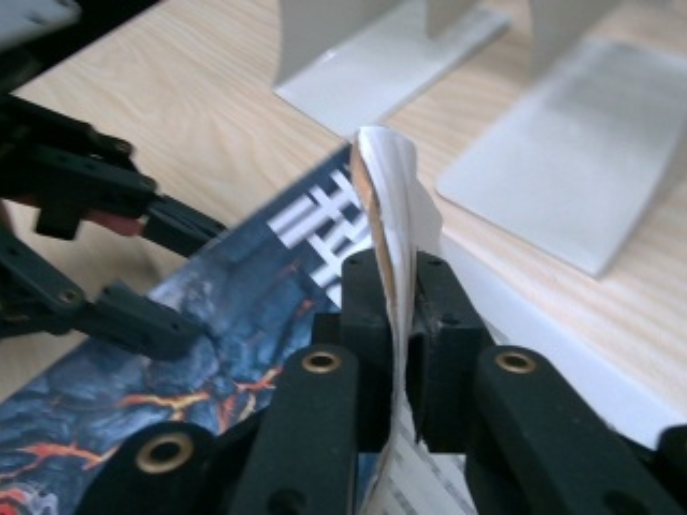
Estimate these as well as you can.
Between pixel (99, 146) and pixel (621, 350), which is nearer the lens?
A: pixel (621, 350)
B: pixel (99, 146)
A
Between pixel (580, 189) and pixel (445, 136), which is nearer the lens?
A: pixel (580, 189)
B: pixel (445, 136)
A
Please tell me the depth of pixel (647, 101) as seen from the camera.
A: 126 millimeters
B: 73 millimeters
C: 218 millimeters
C
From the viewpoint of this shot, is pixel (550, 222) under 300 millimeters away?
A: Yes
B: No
A
